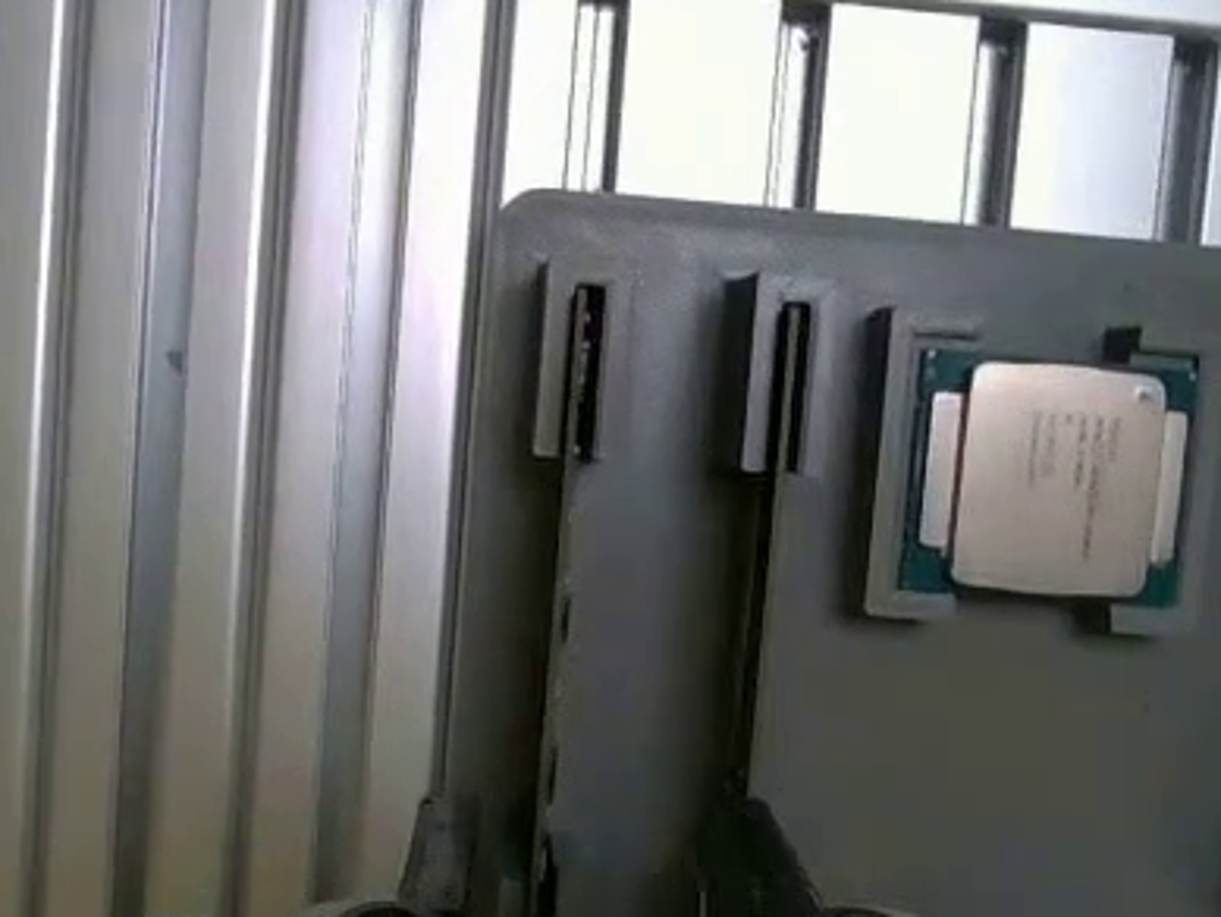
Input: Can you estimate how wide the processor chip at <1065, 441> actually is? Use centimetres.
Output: 3.8 centimetres
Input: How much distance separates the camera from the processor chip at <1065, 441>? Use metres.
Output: 0.225 metres
